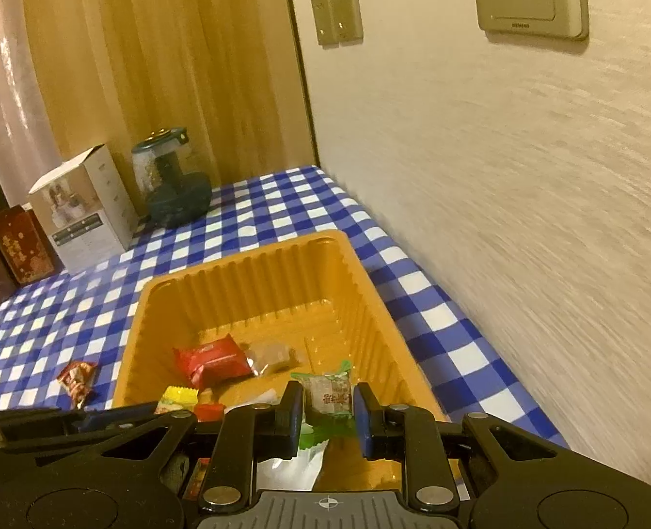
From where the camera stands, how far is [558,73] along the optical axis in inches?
5.72

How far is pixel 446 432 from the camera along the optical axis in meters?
0.08

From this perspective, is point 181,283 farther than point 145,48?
No

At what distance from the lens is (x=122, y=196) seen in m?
0.61

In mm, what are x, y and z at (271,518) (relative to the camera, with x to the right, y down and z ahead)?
(-9, 40, 48)

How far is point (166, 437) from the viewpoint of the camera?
0.235 feet

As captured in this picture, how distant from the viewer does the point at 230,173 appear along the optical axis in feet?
2.31

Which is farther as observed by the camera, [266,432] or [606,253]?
[606,253]

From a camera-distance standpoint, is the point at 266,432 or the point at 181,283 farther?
the point at 181,283

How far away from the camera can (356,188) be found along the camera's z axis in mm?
564

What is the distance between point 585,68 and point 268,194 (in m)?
0.56

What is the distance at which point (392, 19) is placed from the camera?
0.940 ft

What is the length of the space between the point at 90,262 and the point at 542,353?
0.67m

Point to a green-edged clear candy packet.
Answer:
[327,396]

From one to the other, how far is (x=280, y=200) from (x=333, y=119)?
0.537 feet

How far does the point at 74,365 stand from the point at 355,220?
40.6 centimetres

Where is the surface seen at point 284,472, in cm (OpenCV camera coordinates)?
(-2.6, 12.7, 19.6)

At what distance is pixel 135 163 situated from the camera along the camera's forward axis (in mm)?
539
